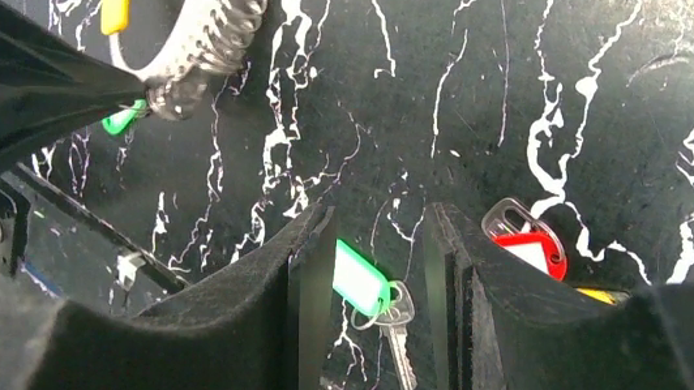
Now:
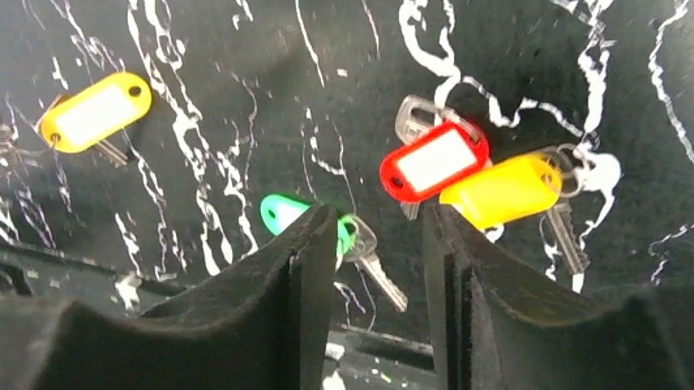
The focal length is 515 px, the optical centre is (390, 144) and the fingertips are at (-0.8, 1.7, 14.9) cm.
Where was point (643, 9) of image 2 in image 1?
out of view
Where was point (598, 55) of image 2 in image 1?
out of view
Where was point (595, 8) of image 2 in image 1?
out of view
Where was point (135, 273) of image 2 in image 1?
[145, 252]
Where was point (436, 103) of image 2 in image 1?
[532, 213]
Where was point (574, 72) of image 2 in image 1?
[672, 235]
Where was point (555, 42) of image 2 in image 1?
[665, 203]
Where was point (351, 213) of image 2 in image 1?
[401, 280]
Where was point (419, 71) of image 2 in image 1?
[528, 179]
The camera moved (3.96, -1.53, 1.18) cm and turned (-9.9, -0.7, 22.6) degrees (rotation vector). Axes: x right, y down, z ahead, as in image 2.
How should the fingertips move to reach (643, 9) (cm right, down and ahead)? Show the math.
Same point in image 1: out of view, so can't triangulate
Estimated depth ≈ 14.6 cm
Right of the camera = (x - centre x) × depth / focal length = (643 - 390) × 14.6 / 515 = 7.2 cm
Down from the camera = (y - centre y) × depth / focal length = (9 - 144) × 14.6 / 515 = -3.8 cm
Offset = (right, down, depth) - fingertips = (7.2, -3.8, 14.6) - (-0.8, 1.7, 14.9) = (8.0, -5.5, -0.3) cm
Between the fingers? no
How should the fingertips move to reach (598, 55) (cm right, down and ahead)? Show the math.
Same point in image 1: out of view, so can't triangulate
Estimated depth ≈ 15.6 cm
Right of the camera = (x - centre x) × depth / focal length = (598 - 390) × 15.6 / 515 = 6.3 cm
Down from the camera = (y - centre y) × depth / focal length = (55 - 144) × 15.6 / 515 = -2.7 cm
Offset = (right, down, depth) - fingertips = (6.3, -2.7, 15.6) - (-0.8, 1.7, 14.9) = (7.1, -4.4, 0.7) cm
Between the fingers? no
